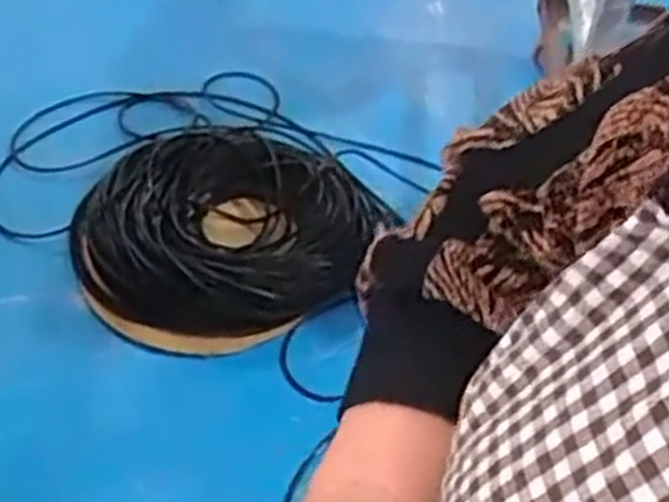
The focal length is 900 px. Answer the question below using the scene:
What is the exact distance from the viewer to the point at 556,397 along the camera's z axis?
258 mm

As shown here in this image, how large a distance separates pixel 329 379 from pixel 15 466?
0.524m

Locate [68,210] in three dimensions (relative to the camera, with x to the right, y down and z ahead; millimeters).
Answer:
(-522, -80, 1751)

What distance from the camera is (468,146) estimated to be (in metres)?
0.403

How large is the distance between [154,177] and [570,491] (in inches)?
62.14

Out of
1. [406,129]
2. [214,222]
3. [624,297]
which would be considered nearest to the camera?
[624,297]

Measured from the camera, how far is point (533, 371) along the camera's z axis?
27.7 cm

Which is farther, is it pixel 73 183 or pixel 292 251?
pixel 73 183

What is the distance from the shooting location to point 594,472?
0.767ft

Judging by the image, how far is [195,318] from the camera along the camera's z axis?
1.590m

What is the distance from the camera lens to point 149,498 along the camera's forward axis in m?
1.371

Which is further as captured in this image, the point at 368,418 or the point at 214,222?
the point at 214,222

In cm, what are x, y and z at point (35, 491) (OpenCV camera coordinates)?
(-44.9, 36.1, 134.0)

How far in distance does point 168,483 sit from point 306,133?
846mm

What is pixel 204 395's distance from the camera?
1.520 m

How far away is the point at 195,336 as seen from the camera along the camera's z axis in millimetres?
1587

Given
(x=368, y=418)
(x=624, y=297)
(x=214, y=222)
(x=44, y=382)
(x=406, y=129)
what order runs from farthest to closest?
(x=406, y=129) > (x=214, y=222) > (x=44, y=382) > (x=368, y=418) > (x=624, y=297)

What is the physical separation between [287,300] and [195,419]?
0.273m

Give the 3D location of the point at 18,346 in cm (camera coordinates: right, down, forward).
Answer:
(-54.7, 16.4, 154.0)

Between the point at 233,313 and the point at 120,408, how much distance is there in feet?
0.845

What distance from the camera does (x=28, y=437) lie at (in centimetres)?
141.0

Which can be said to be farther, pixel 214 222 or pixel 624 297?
pixel 214 222

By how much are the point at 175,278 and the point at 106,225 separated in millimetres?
165
